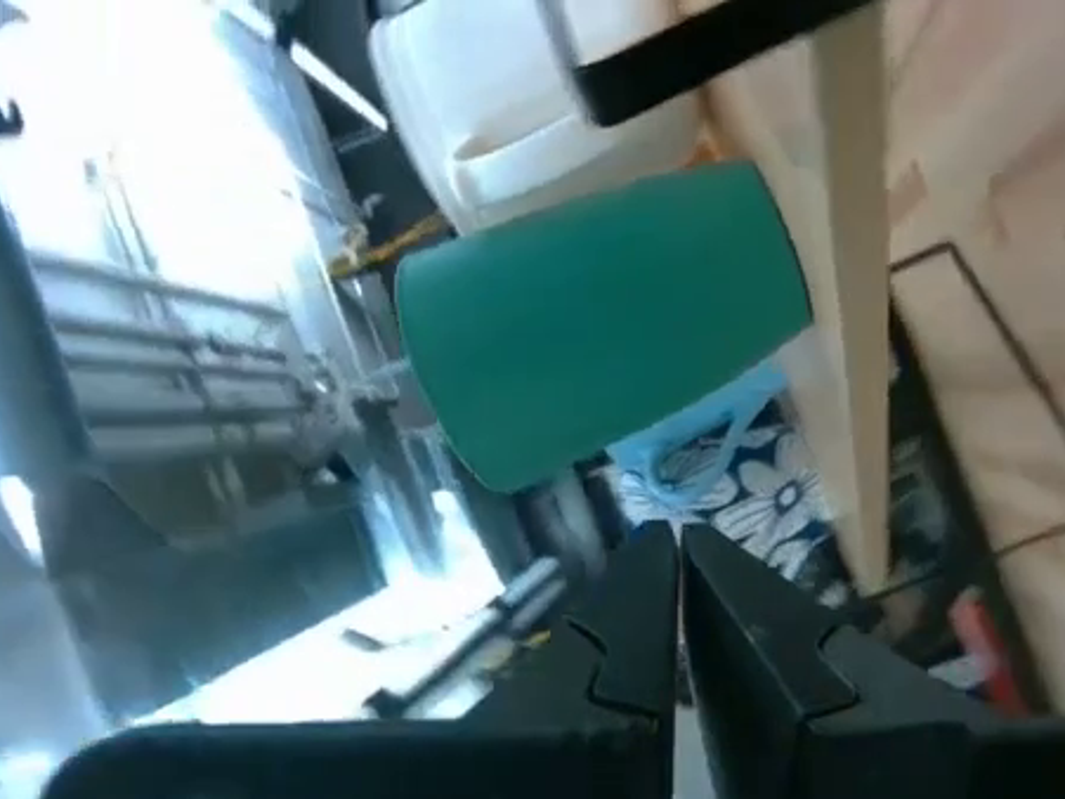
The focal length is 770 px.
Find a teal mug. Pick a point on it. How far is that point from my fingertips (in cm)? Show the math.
Where the fingertips would meet: pixel (696, 554), depth ≈ 10.9 cm
Teal mug: pixel (596, 308), depth ≈ 20.8 cm
Ahead = object depth - fingertip depth = 20.8 - 10.9 = 9.9 cm
Right of the fingertips ≈ -1.8 cm
Down from the fingertips ≈ -5.0 cm
Total distance = √(ahead² + right² + down²) = √(9.9² + (-1.8)² + (-5.0)²) = 11.2 cm
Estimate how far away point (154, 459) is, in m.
2.33
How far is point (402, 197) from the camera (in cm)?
386.8
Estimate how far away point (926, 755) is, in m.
0.04
